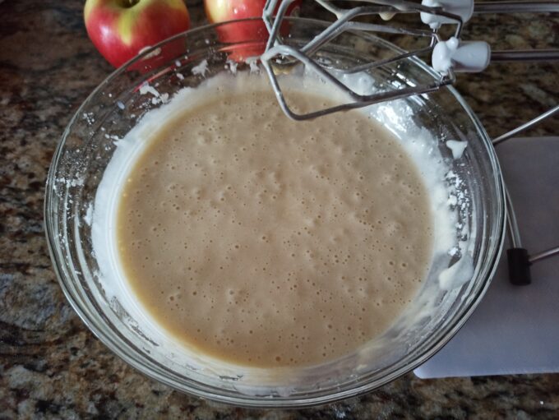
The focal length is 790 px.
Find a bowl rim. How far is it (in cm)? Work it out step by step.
Location: (251, 399)
Endpoints: (50, 257), (501, 251)
Size in pixels = √((501 − 50)² + (257 − 251)²) = 451 px
Real size ≈ 23.8 cm
Depth = focal length × real size / size in pixels = 790 × 23.8 / 451 = 41.7 cm
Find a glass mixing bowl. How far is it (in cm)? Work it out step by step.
Location: (269, 383)
Endpoints: (45, 202), (499, 242)
Size in pixels = √((499 − 45)² + (242 − 202)²) = 456 px
Real size ≈ 27.1 cm
Depth = focal length × real size / size in pixels = 790 × 27.1 / 456 = 46.9 cm
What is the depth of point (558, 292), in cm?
46.5
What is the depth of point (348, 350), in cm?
45.5
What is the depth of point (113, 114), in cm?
51.4
